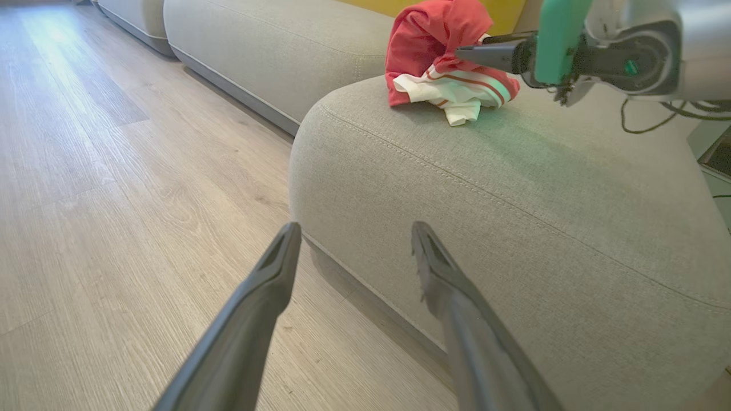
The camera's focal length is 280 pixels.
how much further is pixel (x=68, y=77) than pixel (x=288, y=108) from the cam 11.1 in farther.
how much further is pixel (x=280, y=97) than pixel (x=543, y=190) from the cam 21.2 in farther.
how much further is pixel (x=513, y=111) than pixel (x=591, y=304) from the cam 5.0 in farther.
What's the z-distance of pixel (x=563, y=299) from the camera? I'd say 9.8 in.
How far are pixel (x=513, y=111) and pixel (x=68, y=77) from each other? Close to 64.4 in.
